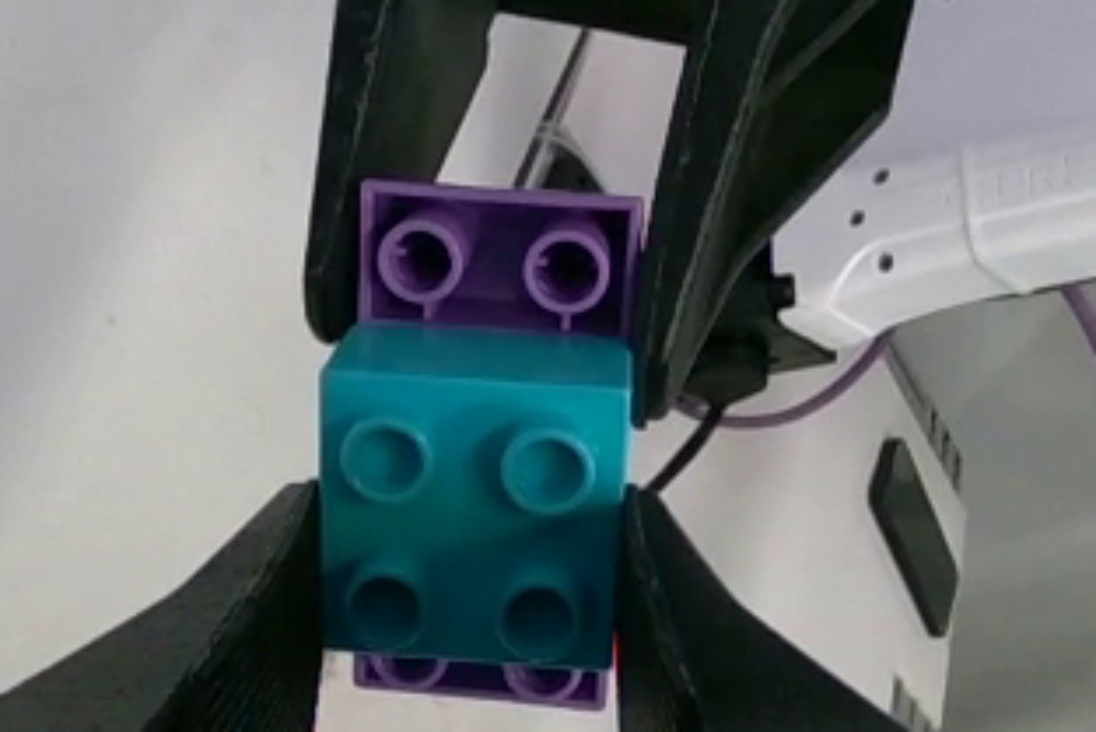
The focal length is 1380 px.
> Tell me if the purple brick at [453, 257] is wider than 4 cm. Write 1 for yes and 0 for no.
0
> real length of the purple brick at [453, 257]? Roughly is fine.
~3 cm
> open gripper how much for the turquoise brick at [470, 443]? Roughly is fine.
~3 cm
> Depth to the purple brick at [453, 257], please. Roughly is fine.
~15 cm
